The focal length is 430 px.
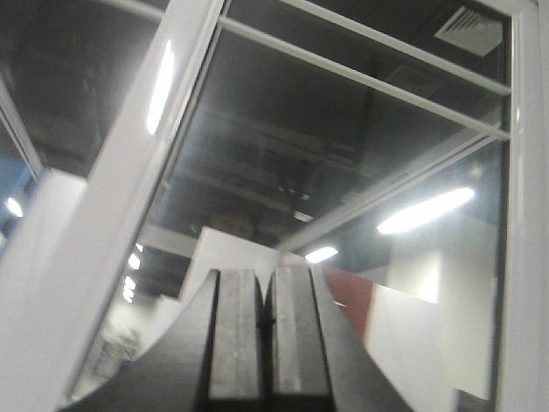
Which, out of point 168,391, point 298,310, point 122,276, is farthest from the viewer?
point 122,276

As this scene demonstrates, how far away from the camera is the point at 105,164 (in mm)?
581

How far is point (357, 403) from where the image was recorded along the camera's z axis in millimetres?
69

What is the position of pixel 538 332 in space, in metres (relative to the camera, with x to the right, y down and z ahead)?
(0.446, 0.214, 0.757)

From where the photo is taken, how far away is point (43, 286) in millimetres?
526

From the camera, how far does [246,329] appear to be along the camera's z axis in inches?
3.42

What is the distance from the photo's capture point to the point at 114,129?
61.0cm

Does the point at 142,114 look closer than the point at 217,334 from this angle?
No

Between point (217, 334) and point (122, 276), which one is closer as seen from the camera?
point (217, 334)

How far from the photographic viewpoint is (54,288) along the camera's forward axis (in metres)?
0.517

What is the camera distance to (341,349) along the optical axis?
8.3 cm

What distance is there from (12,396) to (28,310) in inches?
3.69

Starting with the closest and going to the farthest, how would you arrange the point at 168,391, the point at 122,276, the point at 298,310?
1. the point at 168,391
2. the point at 298,310
3. the point at 122,276

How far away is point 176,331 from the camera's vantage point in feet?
0.284

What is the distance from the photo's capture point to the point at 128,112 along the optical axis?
2.007 feet

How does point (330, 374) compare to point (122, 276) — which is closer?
point (330, 374)

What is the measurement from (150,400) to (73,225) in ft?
1.786

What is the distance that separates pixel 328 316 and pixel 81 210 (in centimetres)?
53.6

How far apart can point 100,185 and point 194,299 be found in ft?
1.704

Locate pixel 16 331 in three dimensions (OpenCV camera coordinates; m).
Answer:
(-0.303, 0.146, 0.506)

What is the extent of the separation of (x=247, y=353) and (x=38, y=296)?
531mm

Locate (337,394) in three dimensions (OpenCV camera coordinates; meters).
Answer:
(0.010, 0.030, 0.071)
